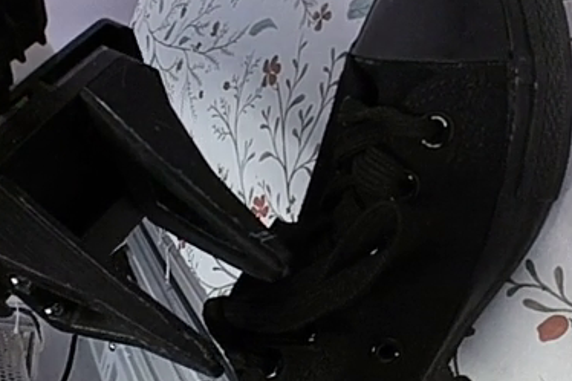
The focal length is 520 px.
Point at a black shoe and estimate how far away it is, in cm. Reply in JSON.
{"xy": [439, 173], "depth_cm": 13.1}
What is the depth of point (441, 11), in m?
0.141
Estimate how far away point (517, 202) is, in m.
0.133
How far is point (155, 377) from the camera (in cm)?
32.1
